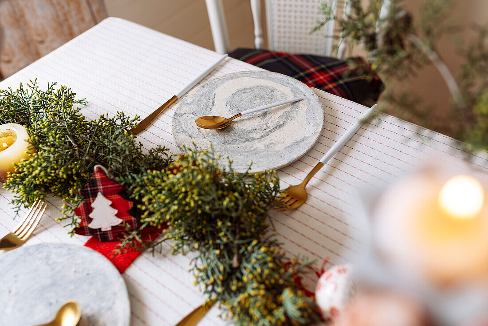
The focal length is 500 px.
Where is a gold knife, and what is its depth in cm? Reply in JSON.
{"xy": [175, 97], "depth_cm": 90.4}
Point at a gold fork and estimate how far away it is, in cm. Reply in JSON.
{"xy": [299, 190], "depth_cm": 73.4}
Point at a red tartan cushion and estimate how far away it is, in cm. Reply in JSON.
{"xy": [320, 72], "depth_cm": 122.0}
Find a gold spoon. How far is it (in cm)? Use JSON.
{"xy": [227, 121], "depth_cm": 81.2}
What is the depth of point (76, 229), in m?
0.709
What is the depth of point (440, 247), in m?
0.448
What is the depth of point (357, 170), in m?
0.760
